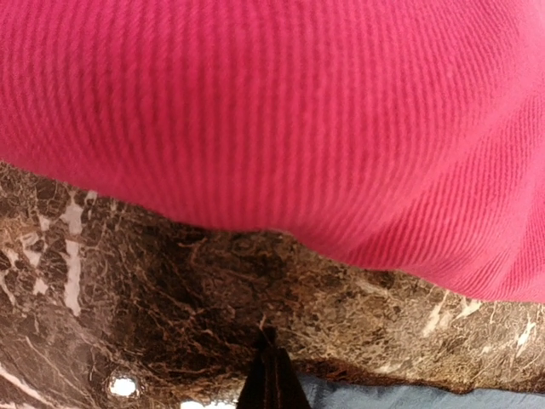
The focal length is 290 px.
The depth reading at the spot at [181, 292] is 90 millimetres.
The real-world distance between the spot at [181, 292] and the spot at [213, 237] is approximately 21 millimetres.
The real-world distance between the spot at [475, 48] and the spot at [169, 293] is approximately 99 millimetres.
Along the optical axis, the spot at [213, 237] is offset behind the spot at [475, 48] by 64 millimetres.
